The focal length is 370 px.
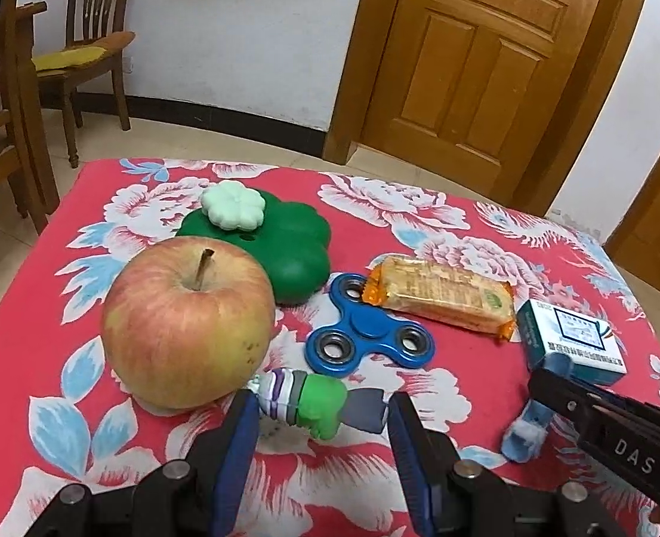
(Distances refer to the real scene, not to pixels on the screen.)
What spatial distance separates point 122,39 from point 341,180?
147.5 cm

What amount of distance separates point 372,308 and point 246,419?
11.5cm

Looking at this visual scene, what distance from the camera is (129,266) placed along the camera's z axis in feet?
0.407

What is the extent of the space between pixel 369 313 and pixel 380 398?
8.2 centimetres

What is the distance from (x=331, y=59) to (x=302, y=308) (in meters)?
1.348

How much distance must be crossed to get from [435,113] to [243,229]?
156.9cm

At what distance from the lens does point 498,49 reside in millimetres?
1225

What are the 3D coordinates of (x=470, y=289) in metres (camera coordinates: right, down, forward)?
(0.086, 0.012, 0.214)

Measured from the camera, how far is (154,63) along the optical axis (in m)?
1.408

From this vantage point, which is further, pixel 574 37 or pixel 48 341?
pixel 574 37

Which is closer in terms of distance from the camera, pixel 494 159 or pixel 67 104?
pixel 67 104

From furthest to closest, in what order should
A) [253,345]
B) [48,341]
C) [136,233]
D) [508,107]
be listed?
[508,107] > [136,233] > [48,341] > [253,345]

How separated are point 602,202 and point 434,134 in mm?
816

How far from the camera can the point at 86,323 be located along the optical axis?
169mm

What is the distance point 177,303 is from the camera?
0.117 m

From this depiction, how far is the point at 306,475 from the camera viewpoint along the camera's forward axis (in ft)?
0.453

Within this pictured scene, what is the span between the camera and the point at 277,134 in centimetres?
152.7

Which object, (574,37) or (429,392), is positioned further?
(574,37)

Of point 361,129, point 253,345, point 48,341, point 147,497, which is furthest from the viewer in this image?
point 361,129

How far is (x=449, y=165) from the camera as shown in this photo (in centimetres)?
162.7

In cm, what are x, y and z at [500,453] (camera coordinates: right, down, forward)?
(9.0, 9.4, 15.9)

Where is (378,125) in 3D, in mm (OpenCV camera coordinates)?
(228, -682, 1642)

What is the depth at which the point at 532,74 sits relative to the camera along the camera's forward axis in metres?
1.223
